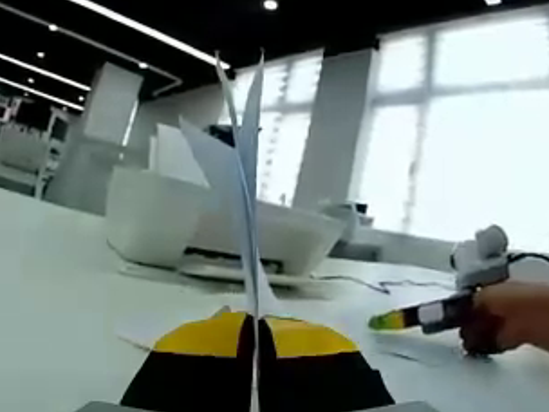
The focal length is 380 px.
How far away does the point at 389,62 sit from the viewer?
3.16 metres

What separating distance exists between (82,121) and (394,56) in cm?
458.1

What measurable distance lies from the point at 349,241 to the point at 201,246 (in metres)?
2.05

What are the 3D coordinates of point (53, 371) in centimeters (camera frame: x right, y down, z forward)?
(-12.6, 10.5, 18.3)

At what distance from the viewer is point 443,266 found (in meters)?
2.46

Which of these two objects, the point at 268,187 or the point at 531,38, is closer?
the point at 531,38

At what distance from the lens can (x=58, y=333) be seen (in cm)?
23.6

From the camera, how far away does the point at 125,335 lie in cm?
28.3

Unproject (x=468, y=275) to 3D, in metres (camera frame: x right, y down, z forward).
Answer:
(0.239, 0.094, 0.421)

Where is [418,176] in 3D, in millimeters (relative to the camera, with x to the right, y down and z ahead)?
(1107, -198, 2776)

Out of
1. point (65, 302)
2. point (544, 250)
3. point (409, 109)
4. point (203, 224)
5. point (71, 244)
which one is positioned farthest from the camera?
point (409, 109)

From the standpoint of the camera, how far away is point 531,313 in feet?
1.15

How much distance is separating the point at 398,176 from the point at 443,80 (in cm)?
85.9

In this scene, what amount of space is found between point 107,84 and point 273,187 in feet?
11.03

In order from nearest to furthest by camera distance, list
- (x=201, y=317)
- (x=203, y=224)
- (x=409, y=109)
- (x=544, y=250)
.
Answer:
(x=201, y=317)
(x=203, y=224)
(x=544, y=250)
(x=409, y=109)

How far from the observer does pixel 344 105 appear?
3404mm

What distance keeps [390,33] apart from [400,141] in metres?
1.07

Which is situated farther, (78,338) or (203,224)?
(203,224)

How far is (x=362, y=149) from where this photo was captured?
10.492ft

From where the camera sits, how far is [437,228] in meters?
2.56

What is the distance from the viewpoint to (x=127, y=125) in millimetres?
5583

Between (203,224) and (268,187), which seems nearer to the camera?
(203,224)

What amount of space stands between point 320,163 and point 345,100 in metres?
0.64
